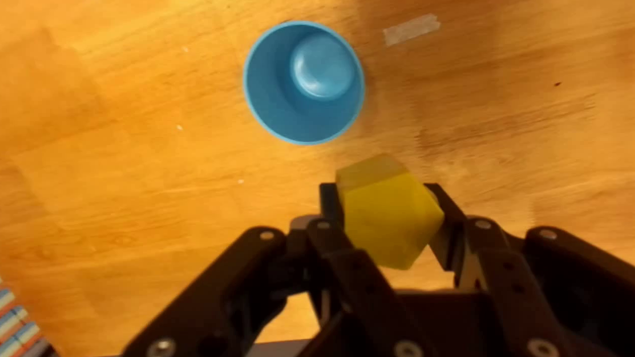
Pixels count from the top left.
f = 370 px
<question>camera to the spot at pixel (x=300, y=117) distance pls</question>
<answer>0.301 m.</answer>
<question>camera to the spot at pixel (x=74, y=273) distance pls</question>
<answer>0.488 m.</answer>
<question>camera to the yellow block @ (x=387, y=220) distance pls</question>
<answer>0.143 m.</answer>
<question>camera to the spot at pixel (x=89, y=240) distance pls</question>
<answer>0.457 m.</answer>
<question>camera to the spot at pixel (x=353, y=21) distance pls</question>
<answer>0.299 m.</answer>
